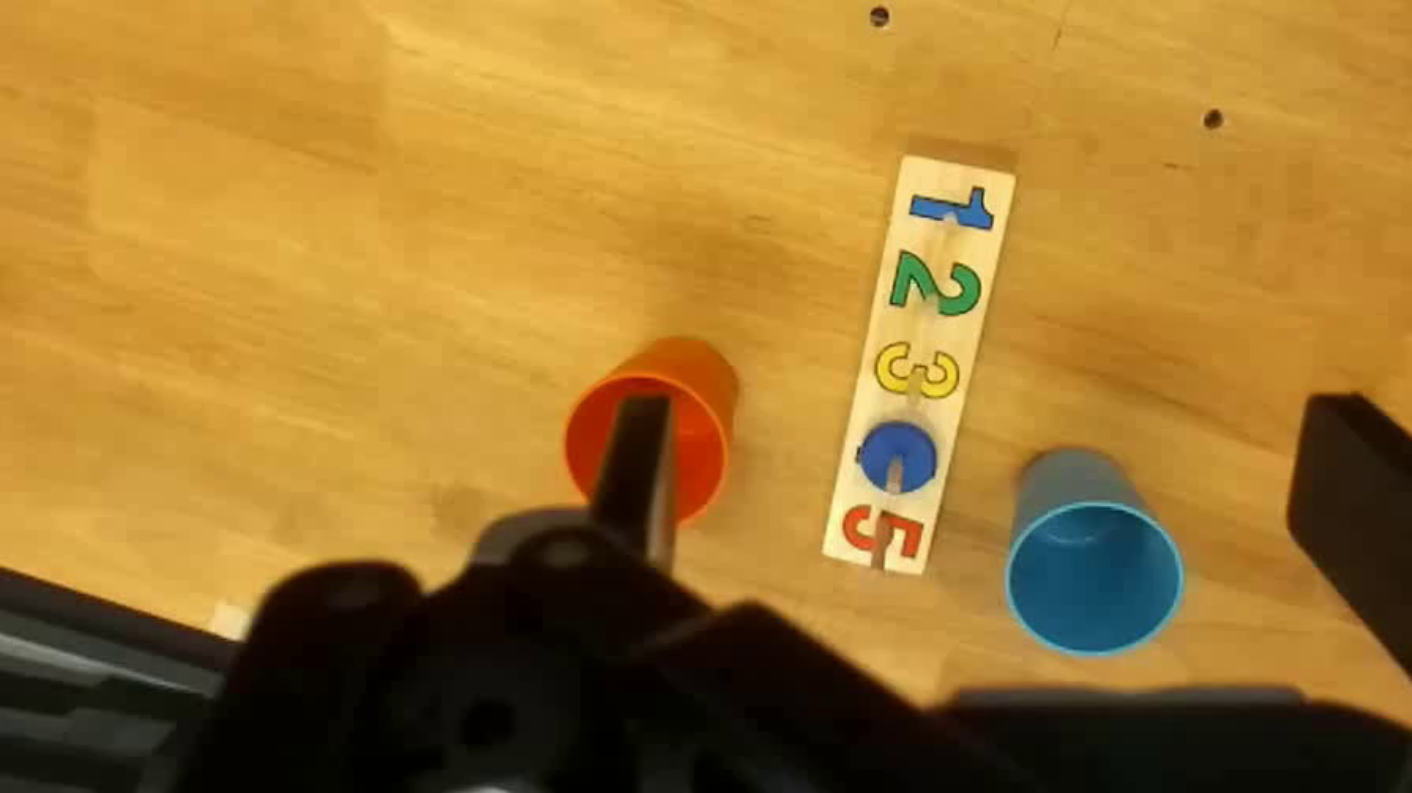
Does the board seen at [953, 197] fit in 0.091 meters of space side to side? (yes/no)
yes
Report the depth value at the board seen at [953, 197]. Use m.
~0.55 meters
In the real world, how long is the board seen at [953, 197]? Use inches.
~8 inches
